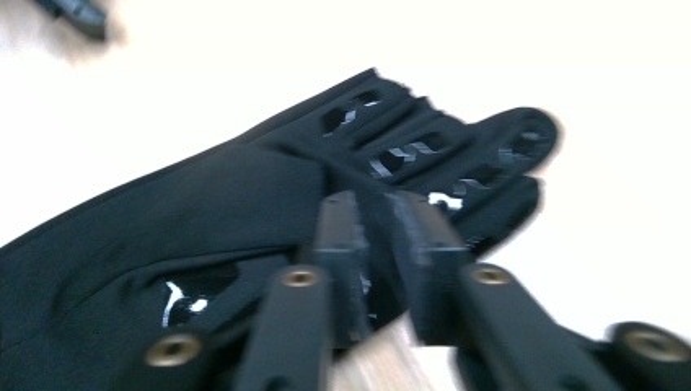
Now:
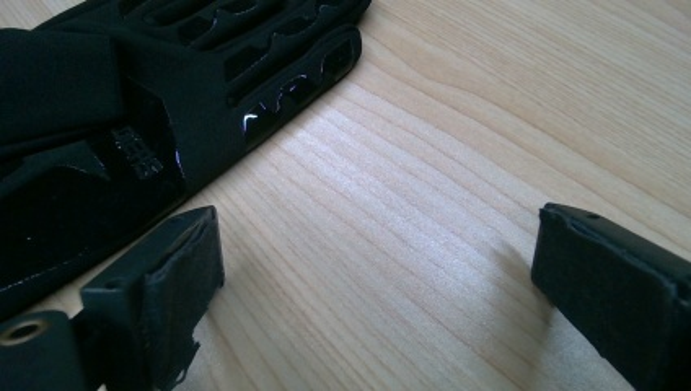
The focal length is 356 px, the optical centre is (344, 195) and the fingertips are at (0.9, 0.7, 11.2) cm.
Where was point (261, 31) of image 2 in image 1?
[447, 172]
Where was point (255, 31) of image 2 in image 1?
[439, 171]
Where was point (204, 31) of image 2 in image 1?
[396, 164]
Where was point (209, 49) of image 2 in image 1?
[398, 184]
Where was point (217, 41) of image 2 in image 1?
[406, 177]
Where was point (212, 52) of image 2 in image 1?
[402, 189]
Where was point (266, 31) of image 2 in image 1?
[453, 174]
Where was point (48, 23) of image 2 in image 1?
[250, 134]
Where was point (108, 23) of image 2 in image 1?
[311, 143]
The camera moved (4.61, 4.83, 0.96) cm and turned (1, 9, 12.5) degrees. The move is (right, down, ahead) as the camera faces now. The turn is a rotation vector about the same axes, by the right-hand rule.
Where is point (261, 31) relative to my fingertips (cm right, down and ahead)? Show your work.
In image 1: (447, 172)
Lens distortion: small
Corrected for the turn = (447, 172) rotated by (-1, -9, -12.5) degrees = (382, 164)
Parallax in y = 164 − 31 = 133 px
Pixels from centre = 164 − 195 = -31 px
Depth = (focal length × move down − pixels from centre × move ahead) ÷ parallax = (356 × 4.83 − (-31) × 0.96) ÷ 133 = (1719.48 − (-29.76)) ÷ 133 = 1749.24 ÷ 133 = 13.2 cm
Right of the camera = (x − centre x) × depth ÷ focal length = (261 − 344) × 13.2 ÷ 356 = -3.1 cm
Down from the camera = (y − centre y) × depth ÷ focal length = (31 − 195) × 13.2 ÷ 356 = -6.1 cm
Offset = (right, down, depth) − fingertips = (-3.1, -6.1, 13.2) − (0.9, 0.7, 11.2) = (-4.0, -6.8, 2.0) cm
Between the fingers? no
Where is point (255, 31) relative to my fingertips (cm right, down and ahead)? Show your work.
In image 1: (439, 171)
Lens distortion: small
Corrected for the turn = (439, 171) rotated by (-1, -9, -12.5) degrees = (375, 164)
Parallax in y = 164 − 31 = 133 px
Pixels from centre = 164 − 195 = -31 px
Depth = (focal length × move down − pixels from centre × move ahead) ÷ parallax = (356 × 4.83 − (-31) × 0.96) ÷ 133 = (1719.48 − (-29.76)) ÷ 133 = 1749.24 ÷ 133 = 13.2 cm
Right of the camera = (x − centre x) × depth ÷ focal length = (255 − 344) × 13.2 ÷ 356 = -3.3 cm
Down from the camera = (y − centre y) × depth ÷ focal length = (31 − 195) × 13.2 ÷ 356 = -6.1 cm
Offset = (right, down, depth) − fingertips = (-3.3, -6.1, 13.2) − (0.9, 0.7, 11.2) = (-4.2, -6.8, 2.0) cm
Between the fingers? no
